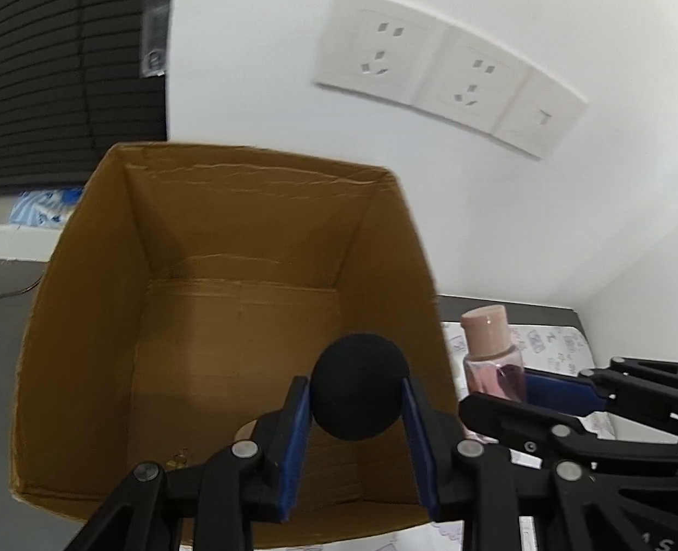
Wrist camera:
Compute the depth of the cardboard box at pixel (93, 287) in camera coordinates. Give it in inches. Answer in a sentence.

The cardboard box at pixel (93, 287) lies at roughly 9.6 in from the camera.

camera to the black round puff at pixel (359, 387) distance pls
Give it in inches. Answer in a sentence.

The range from the camera to the black round puff at pixel (359, 387) is 4.5 in.

What's the z-distance of the spot at (225, 131) from the camera? Give it in inches. Answer in a sentence.

From where the picture was taken, the spot at (225, 131) is about 10.9 in away.

Less than 20 in from the camera: is that where the spot at (108, 146) is? Write 1 for yes and 0 for no.

1

